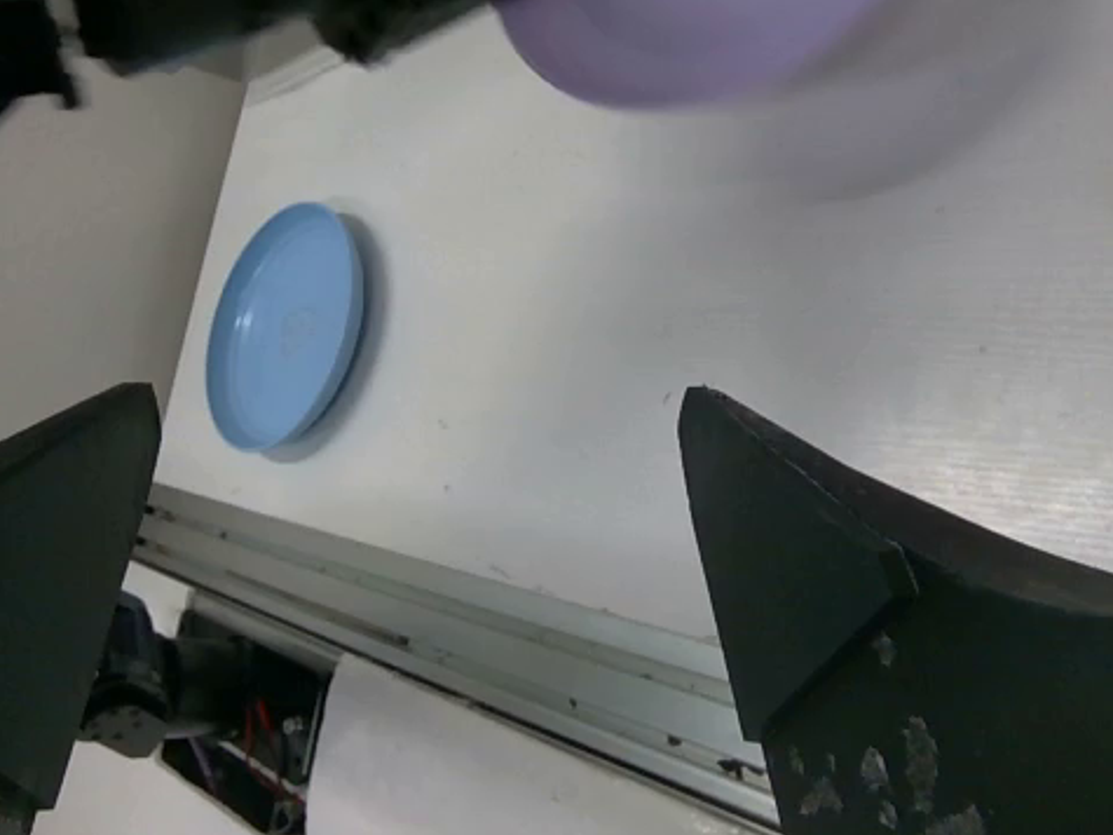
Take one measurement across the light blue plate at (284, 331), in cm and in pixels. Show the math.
Real size ~ 19.6 cm
Opposite edges: (251, 450), (322, 204)
Size in pixels = sqrt((322 - 251)**2 + (450 - 204)**2) = 256 px
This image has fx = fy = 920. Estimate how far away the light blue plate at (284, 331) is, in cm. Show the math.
Distance from the camera = focal length * real size / size in pixels = 920 * 19.6 / 256 = 70.4 cm
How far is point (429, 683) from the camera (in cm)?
52.9
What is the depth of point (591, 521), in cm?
47.1
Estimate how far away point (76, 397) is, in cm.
86.0
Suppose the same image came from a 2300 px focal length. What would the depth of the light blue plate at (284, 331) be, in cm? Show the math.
Distance from the camera = focal length * real size / size in pixels = 2300 * 19.6 / 256 = 176.1 cm
